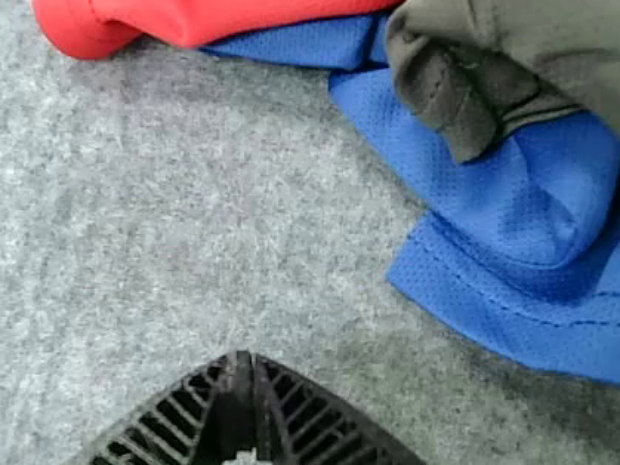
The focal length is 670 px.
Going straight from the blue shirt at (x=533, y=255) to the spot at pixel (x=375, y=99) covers 4.6 centimetres.
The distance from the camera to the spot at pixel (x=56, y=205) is 15.8 centimetres.
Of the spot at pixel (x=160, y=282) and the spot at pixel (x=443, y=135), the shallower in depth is the spot at pixel (x=443, y=135).
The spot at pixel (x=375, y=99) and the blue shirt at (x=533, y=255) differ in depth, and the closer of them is the blue shirt at (x=533, y=255).
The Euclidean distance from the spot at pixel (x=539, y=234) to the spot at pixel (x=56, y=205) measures 10.7 centimetres.
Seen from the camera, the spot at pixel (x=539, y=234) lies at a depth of 12.0 centimetres.
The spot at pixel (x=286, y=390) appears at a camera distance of 11.5 centimetres.
